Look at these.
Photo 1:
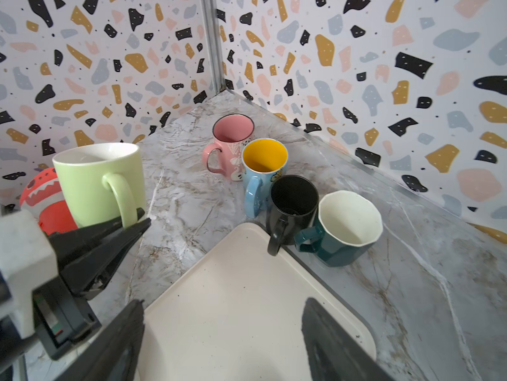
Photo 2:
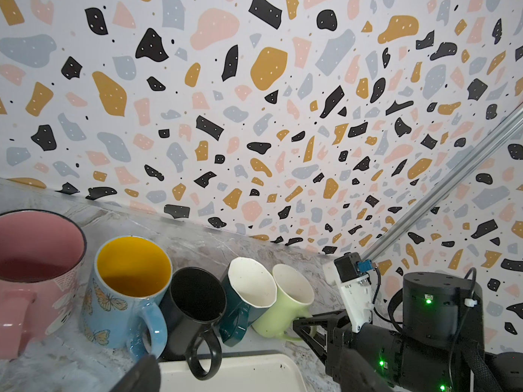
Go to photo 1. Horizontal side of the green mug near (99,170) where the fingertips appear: right
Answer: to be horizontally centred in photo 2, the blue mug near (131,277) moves right.
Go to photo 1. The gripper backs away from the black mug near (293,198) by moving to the left.
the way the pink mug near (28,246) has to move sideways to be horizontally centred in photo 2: right.
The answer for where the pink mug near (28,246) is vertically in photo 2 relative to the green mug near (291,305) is up.
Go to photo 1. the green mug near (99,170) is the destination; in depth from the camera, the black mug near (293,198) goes closer
